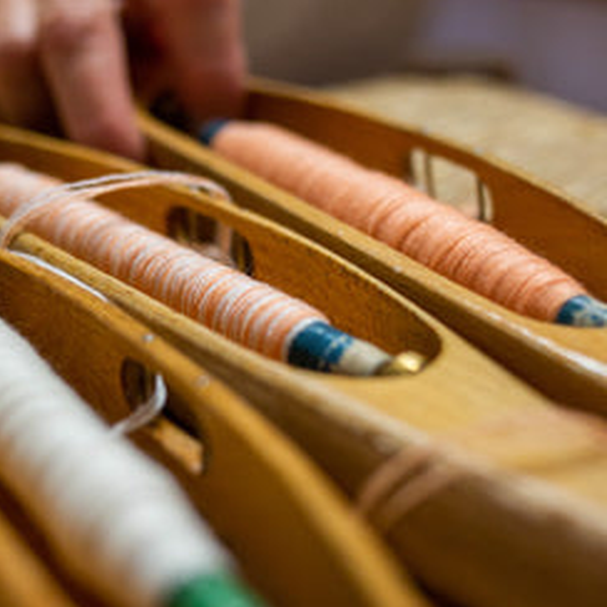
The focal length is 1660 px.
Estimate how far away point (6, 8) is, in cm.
44.7
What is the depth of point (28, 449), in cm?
28.5
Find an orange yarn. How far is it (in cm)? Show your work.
Position in the image: (401, 217)
Opposite edges: (220, 128), (565, 299)
Span in the image = √((565 - 220)² + (299 - 128)²) = 385 px
True span ≈ 8.6 cm
Depth = focal length × true span / span in the image = 1660 × 8.6 / 385 = 37.1 cm
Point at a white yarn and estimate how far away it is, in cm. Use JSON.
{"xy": [50, 446], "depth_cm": 28.2}
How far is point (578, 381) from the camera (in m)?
0.312
